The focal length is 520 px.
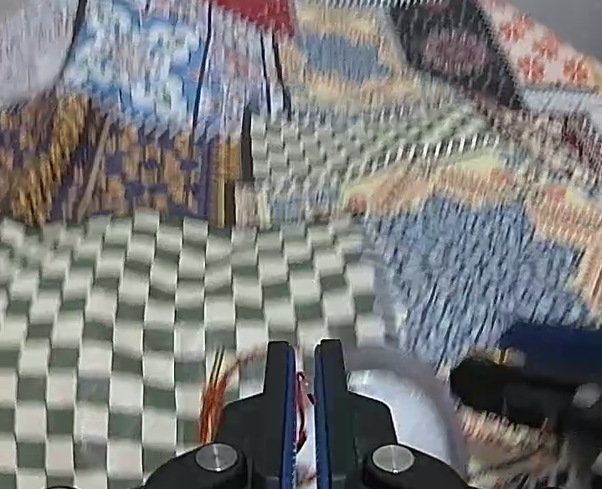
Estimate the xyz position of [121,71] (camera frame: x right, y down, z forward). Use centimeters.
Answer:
(-15.1, -14.4, 39.7)

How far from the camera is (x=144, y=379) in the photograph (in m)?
0.214

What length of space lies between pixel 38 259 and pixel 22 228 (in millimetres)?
47

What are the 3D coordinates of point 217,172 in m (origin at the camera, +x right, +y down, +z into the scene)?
(-0.060, -0.052, 0.365)

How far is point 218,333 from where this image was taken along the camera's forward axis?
23.6cm

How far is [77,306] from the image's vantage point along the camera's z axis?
0.227 metres

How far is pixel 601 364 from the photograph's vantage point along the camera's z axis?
0.444 feet

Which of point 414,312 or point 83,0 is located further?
point 83,0

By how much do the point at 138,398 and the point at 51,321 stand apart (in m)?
0.057

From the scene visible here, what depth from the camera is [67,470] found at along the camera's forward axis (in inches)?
7.10

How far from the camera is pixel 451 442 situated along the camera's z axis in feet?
0.615

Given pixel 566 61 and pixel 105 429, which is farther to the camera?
pixel 566 61

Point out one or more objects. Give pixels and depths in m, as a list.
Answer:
- white box [403, 400]: 0.203 m

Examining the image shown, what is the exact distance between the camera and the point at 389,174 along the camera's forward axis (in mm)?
348

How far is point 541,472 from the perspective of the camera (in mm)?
191

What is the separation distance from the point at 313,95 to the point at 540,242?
280 millimetres

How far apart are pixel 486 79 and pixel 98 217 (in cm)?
50.1

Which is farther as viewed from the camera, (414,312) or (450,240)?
(450,240)
